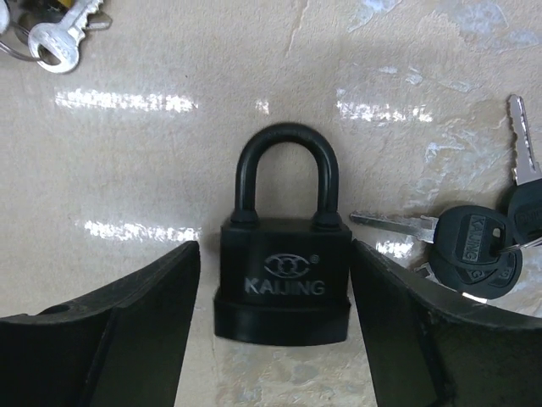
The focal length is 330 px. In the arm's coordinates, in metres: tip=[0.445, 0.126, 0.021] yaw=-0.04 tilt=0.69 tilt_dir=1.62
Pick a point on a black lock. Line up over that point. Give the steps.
Black lock: pixel (281, 296)
Spot straight below the gripper: (274, 248)
Error right in the picture ≈ 0.005 m
Error up in the picture ≈ -0.013 m
Picture right, in the arm's axes = (cos(yaw), sin(yaw)) = (cos(-0.04), sin(-0.04)) = (0.999, -0.040)
Picture up, in the arm's axes = (-sin(yaw), cos(yaw)) = (0.040, 0.999)
Move = error right × picture right + error up × picture up = 0.005 × (0.999, -0.040) + (-0.013) × (0.040, 0.999) = (0.004, -0.013) m
Goal = tip + move = (0.445, 0.126) + (0.004, -0.013) = (0.449, 0.113) m
Distance to move = √(0.004² + (-0.013)²) = 0.014 m
Lined up already (within 0.02 m)? 0.014 < 0.02, so yes
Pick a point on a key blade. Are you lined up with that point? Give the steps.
Key blade: pixel (420, 226)
Spot straight below the gripper: (274, 248)
Error right in the picture ≈ 0.063 m
Error up in the picture ≈ 0.012 m
Picture right, in the arm's axes = (cos(yaw), sin(yaw)) = (cos(-0.04), sin(-0.04)) = (0.999, -0.040)
Picture up, in the arm's axes = (-sin(yaw), cos(yaw)) = (0.040, 0.999)
Move = error right × picture right + error up × picture up = 0.063 × (0.999, -0.040) + 0.012 × (0.040, 0.999) = (0.063, 0.009) m
Goal = tip + move = (0.445, 0.126) + (0.063, 0.009) = (0.508, 0.135) m
Distance to move = √(0.063² + 0.009²) = 0.064 m
Lined up (within 0.02 m)? 0.064 ≥ 0.02, so no
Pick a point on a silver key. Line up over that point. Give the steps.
Silver key: pixel (528, 169)
Spot straight below the gripper: (274, 248)
Error right in the picture ≈ 0.107 m
Error up in the picture ≈ 0.036 m
Picture right, in the arm's axes = (cos(yaw), sin(yaw)) = (cos(-0.04), sin(-0.04)) = (0.999, -0.040)
Picture up, in the arm's axes = (-sin(yaw), cos(yaw)) = (0.040, 0.999)
Move = error right × picture right + error up × picture up = 0.107 × (0.999, -0.040) + 0.036 × (0.040, 0.999) = (0.108, 0.032) m
Goal = tip + move = (0.445, 0.126) + (0.108, 0.032) = (0.553, 0.158) m
Distance to move = √(0.108² + 0.032²) = 0.113 m
Lined up already (within 0.02 m)? 0.113 ≥ 0.02, so no
